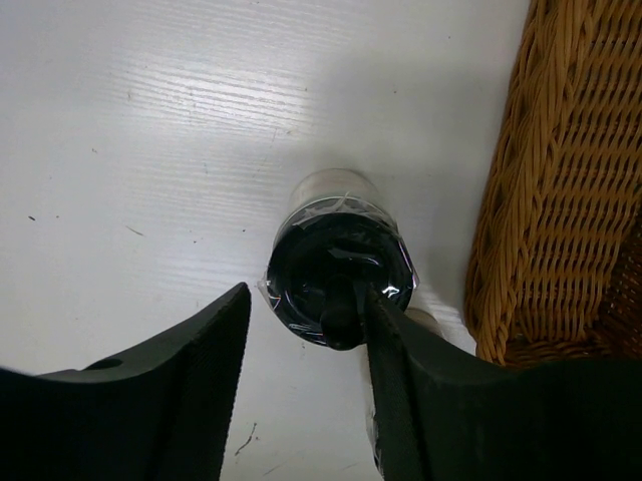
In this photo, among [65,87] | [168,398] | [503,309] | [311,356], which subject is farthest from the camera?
[311,356]

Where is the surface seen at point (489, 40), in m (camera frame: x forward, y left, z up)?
(0.228, -0.098, 0.119)

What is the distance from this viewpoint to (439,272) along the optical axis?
276 millimetres

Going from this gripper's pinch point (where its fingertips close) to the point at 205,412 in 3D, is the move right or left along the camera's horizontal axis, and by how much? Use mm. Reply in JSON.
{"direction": "left", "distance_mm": 23}

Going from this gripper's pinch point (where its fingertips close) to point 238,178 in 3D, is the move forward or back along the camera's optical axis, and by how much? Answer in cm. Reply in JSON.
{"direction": "forward", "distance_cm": 10.7}

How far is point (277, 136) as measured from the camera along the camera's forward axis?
0.248 m

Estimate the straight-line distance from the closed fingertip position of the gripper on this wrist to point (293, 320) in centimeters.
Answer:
2.1

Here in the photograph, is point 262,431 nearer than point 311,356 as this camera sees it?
No

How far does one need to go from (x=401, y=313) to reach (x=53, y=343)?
30.3cm

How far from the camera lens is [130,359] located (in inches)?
3.05

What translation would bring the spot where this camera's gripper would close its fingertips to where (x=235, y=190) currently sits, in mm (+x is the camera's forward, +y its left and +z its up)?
(110, 50, 52)

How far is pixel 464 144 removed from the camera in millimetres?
248

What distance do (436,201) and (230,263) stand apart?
0.147m

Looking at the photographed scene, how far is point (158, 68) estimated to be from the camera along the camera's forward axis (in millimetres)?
235

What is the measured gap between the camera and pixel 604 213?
254mm

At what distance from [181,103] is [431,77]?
0.154 meters

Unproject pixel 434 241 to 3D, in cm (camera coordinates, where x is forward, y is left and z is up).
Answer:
(26.9, -7.8, 0.2)

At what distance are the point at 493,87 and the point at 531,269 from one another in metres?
0.123

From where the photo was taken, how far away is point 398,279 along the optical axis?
0.500 ft

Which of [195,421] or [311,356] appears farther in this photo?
[311,356]

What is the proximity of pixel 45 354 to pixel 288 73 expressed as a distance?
0.915 feet

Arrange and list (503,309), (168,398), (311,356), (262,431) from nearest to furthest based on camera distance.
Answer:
(168,398) → (503,309) → (311,356) → (262,431)

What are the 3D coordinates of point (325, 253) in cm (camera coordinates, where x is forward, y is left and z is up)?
(15.2, -0.2, -0.3)

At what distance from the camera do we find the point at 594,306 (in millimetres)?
275

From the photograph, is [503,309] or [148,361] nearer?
[148,361]

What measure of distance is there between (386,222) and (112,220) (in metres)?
0.201

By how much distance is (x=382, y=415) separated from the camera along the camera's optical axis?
0.346 ft
